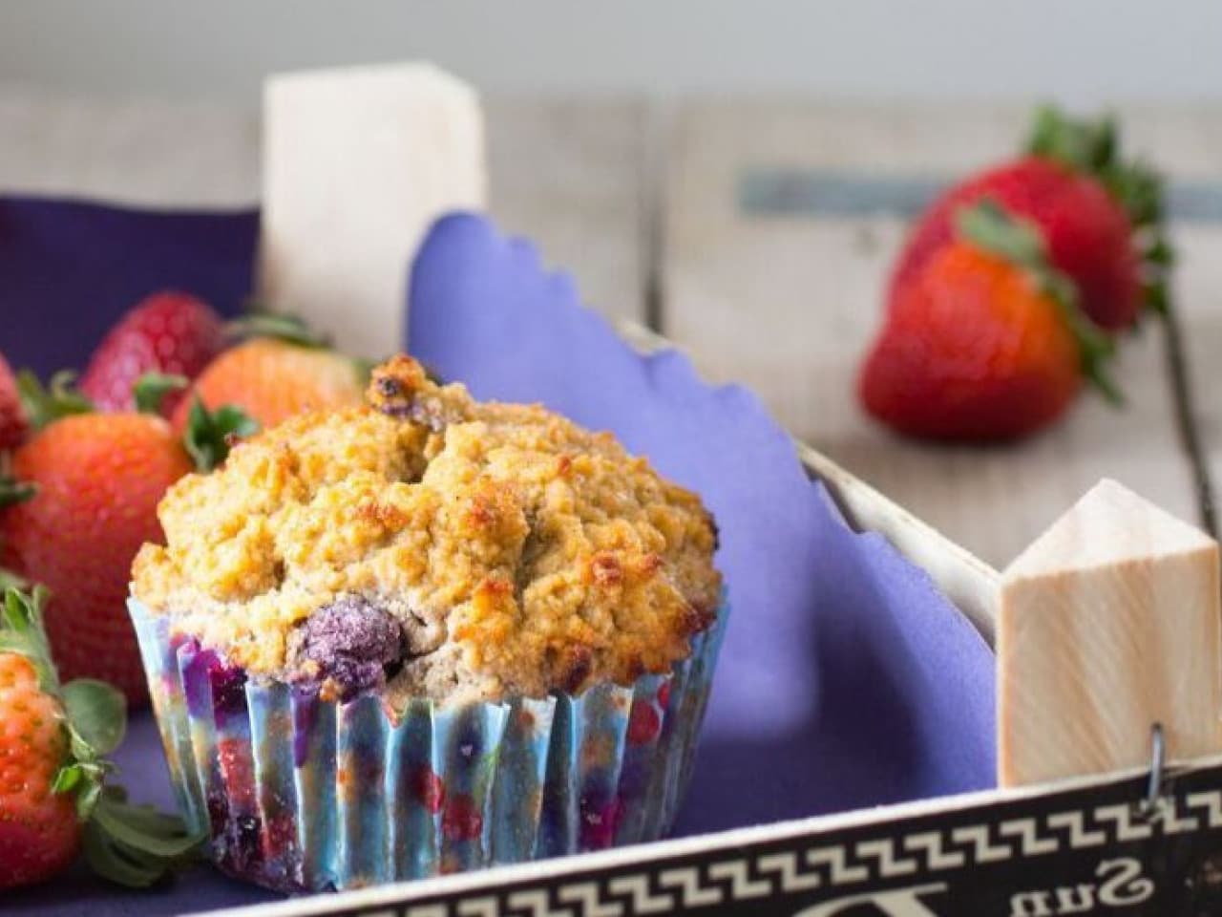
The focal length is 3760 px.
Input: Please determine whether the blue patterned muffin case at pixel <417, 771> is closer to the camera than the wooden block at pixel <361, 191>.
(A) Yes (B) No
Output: A
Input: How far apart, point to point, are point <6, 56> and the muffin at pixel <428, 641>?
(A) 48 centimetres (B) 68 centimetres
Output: A
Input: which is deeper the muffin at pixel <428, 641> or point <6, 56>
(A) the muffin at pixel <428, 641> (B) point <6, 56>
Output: B
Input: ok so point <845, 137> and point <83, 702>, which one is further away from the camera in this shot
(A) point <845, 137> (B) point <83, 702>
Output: A
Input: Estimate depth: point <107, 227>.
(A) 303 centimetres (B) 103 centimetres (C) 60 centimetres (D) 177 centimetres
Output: C
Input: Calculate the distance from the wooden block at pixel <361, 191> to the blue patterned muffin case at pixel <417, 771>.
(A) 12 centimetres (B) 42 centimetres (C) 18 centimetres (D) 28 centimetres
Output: C
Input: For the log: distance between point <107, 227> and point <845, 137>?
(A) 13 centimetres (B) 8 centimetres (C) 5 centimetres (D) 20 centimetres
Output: D
